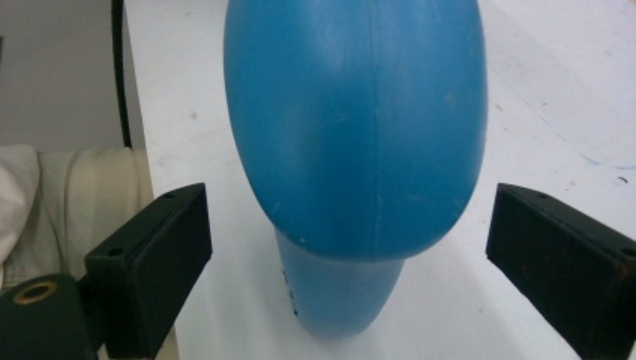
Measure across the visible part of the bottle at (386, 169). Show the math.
Real size ≈ 4.1 cm
Opposite edges: (243, 169), (479, 169)
Apparent size = 479 - 243 = 236 px
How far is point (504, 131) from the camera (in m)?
0.255
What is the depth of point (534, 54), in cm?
30.2
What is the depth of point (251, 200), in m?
0.226
